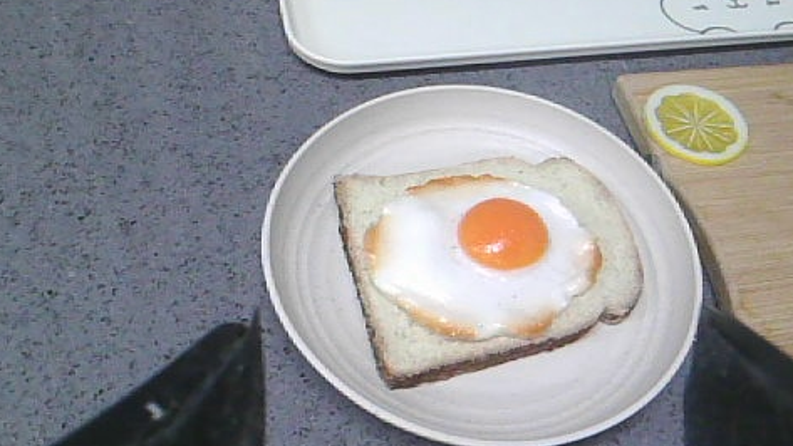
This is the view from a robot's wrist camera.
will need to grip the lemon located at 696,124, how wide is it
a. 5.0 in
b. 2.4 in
b
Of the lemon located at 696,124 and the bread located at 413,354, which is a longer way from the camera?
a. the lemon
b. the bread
a
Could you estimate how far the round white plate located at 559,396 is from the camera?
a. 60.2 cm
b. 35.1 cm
b
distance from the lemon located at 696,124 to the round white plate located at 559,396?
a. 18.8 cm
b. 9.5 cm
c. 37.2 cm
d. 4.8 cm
a
